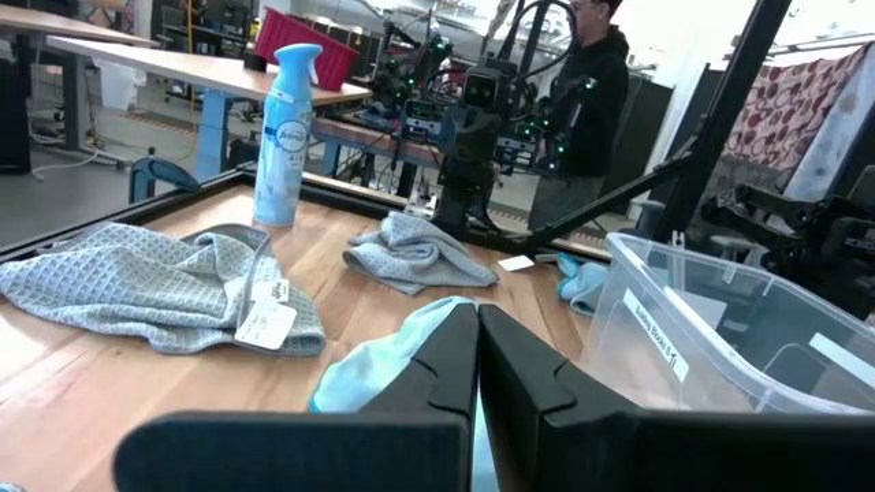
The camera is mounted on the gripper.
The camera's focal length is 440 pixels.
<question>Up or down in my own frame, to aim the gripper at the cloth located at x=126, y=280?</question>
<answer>down</answer>
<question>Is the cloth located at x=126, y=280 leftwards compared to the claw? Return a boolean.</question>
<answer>true</answer>
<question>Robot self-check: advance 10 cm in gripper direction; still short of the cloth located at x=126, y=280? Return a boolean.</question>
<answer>true</answer>
